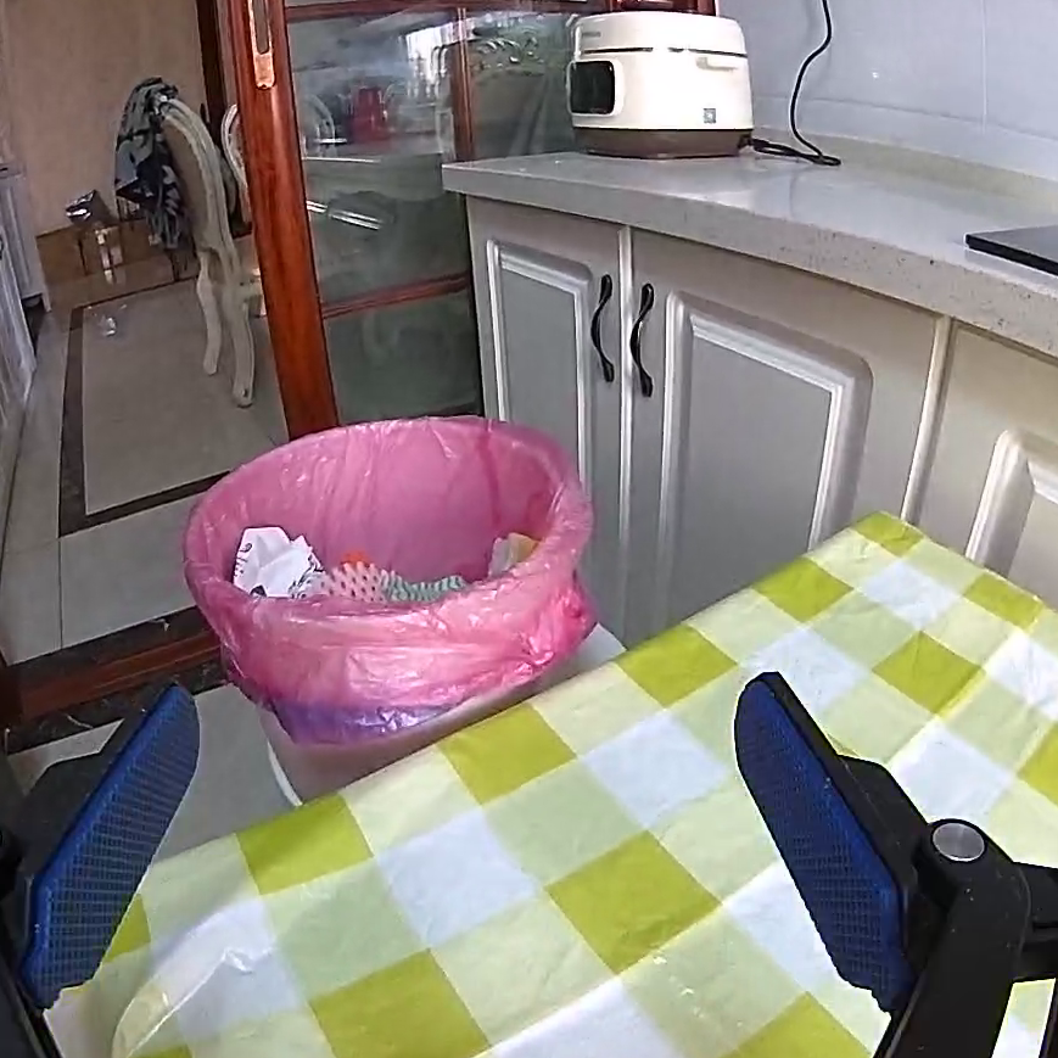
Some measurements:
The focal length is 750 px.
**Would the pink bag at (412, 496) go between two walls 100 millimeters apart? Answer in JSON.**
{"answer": false}

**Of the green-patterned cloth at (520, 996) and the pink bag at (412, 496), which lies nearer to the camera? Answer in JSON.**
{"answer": "green-patterned cloth"}

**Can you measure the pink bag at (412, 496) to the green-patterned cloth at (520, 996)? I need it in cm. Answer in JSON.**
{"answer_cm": 38}

